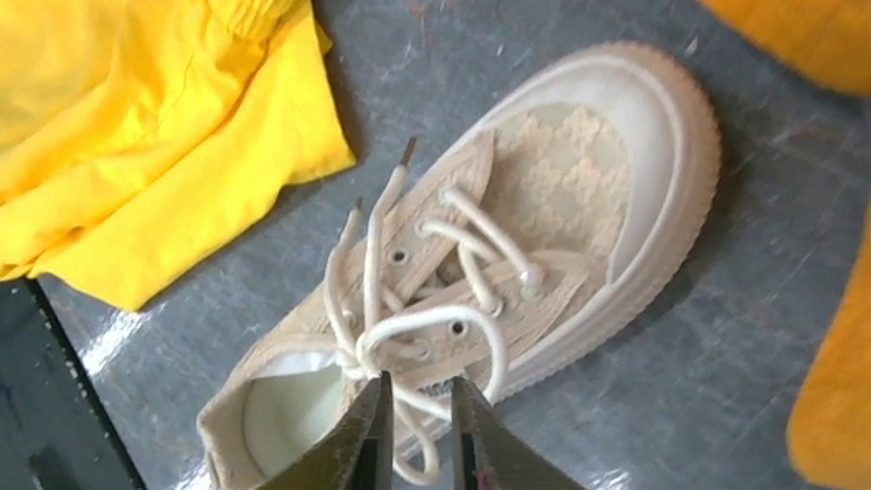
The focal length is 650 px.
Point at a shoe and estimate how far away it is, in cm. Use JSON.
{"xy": [560, 213], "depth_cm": 25.2}
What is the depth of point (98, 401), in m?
0.41
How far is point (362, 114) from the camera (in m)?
0.33
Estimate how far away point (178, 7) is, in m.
0.33
